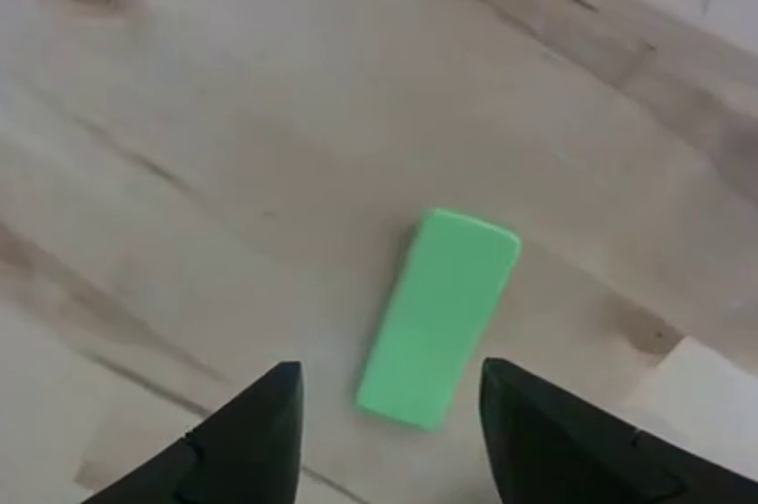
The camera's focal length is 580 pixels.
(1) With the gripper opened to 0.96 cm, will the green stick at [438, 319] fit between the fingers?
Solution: no
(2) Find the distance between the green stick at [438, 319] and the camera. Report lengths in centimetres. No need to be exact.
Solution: 13 cm
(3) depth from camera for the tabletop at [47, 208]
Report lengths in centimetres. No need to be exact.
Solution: 14 cm
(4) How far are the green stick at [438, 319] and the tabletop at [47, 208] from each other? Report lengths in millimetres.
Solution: 98 mm
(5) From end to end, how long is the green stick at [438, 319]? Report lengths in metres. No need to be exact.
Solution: 0.05 m
